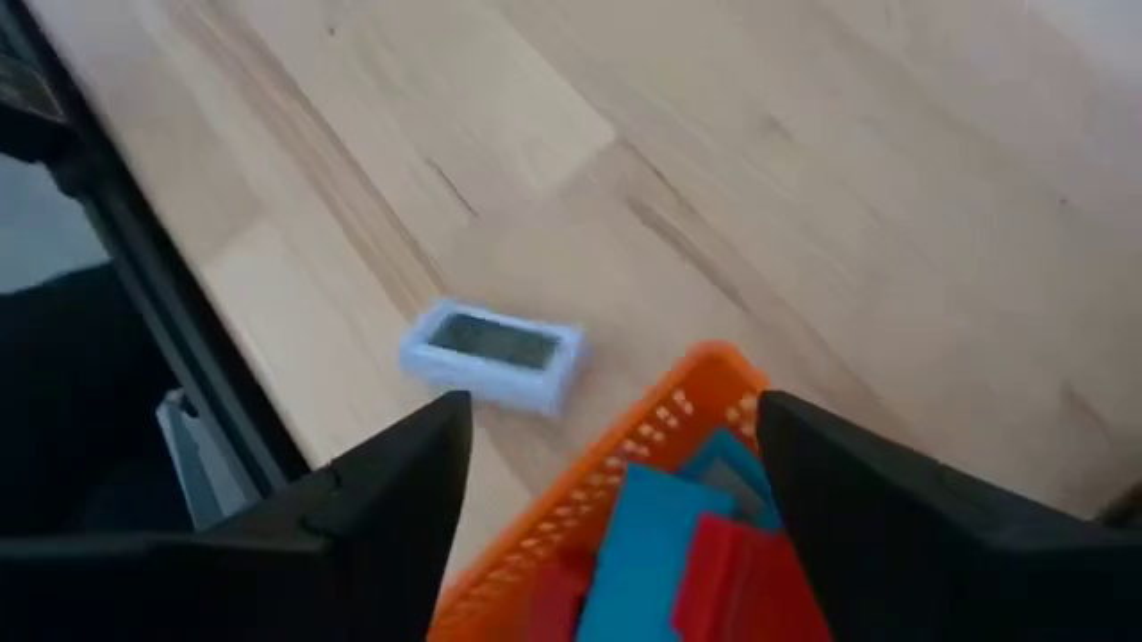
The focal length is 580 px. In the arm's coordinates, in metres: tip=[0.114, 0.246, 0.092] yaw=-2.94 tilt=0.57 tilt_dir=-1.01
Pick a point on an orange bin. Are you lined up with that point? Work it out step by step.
Orange bin: at (700, 402)
Where the gripper would land: (652, 418)
Offset right in the image ≈ 0.014 m
Offset up in the image ≈ 0.005 m
Image right, in the arm's axes = (cos(yaw), sin(yaw)) = (cos(-2.94), sin(-2.94)) = (-0.980, -0.200)
Image up, in the arm's axes = (-sin(yaw), cos(yaw)) = (0.200, -0.980)
Move = offset right * image right + offset up * image up = 0.014 * (-0.980, -0.200) + 0.005 * (0.200, -0.980) = (-0.013, -0.008) m
Goal = tip + move = (0.114, 0.246) + (-0.013, -0.008) = (0.101, 0.238) m
Length of the move = sqrt((-0.013)^2 + (-0.008)^2) = 0.015 m
Lined up (within 0.02 m)? 0.015 < 0.02, so yes
